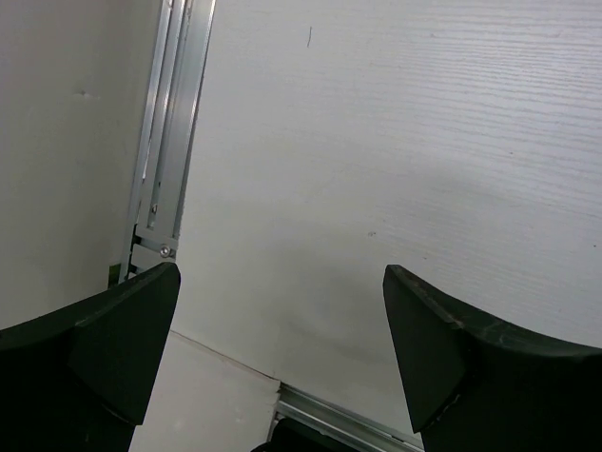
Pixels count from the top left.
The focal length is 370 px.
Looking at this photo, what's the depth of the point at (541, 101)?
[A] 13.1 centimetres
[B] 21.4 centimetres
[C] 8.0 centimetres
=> B
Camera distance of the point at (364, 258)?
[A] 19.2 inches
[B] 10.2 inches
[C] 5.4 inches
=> B
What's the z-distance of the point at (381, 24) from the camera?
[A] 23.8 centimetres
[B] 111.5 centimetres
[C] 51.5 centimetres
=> A
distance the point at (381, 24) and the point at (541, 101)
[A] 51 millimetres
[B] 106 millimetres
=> B
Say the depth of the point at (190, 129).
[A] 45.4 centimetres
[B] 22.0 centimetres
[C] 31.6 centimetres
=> C
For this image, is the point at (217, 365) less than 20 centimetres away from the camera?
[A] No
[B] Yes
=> A
